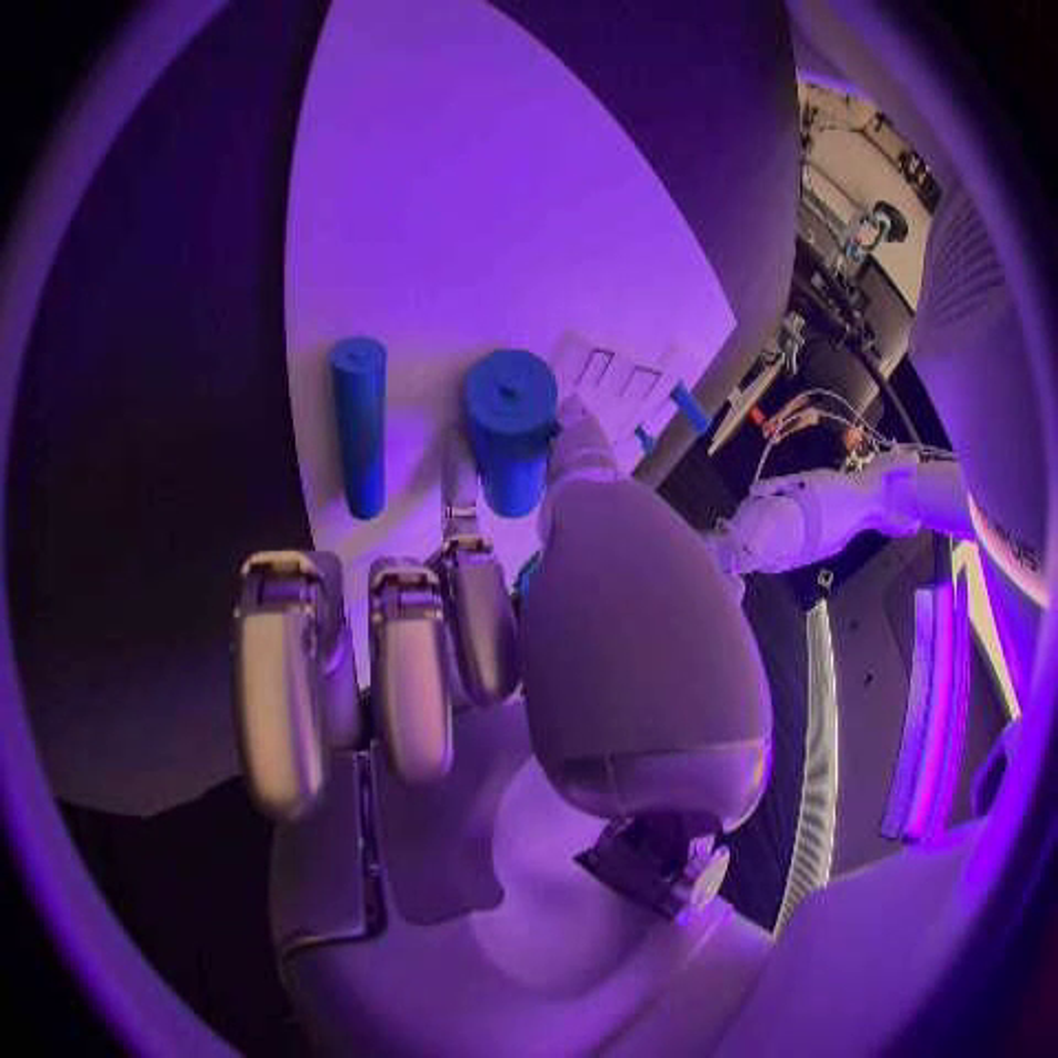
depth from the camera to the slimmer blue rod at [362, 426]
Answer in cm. It's about 7.0 cm away.
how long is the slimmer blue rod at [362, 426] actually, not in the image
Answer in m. Somewhere around 0.048 m.
